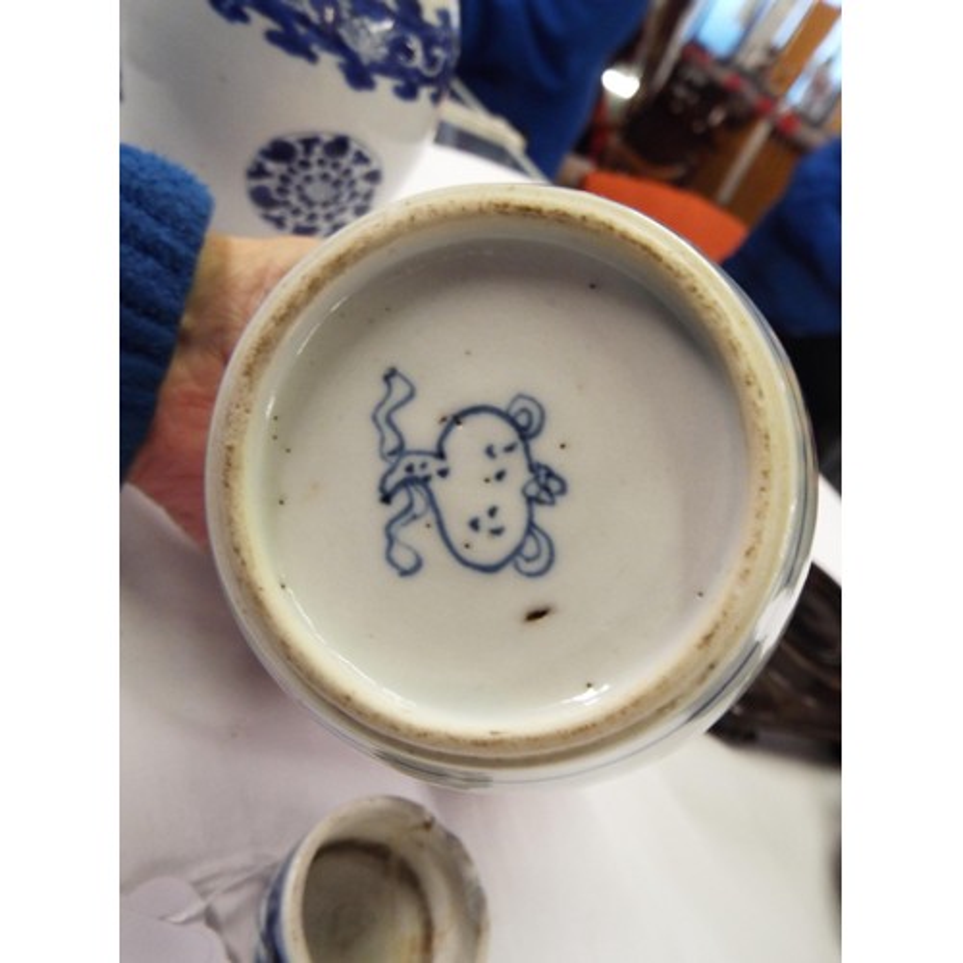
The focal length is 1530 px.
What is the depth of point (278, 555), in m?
0.33
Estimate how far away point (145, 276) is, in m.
0.38
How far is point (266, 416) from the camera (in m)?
0.33
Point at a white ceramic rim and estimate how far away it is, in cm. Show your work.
Position in the image: (761, 544)
Edges: (218, 399), (802, 584)
Apparent size = √((802 − 218)² + (584 − 399)²) = 613 px
Physical size ≈ 13.0 cm
Distance = focal length × physical size / apparent size = 1530 × 13.0 / 613 = 32.4 cm
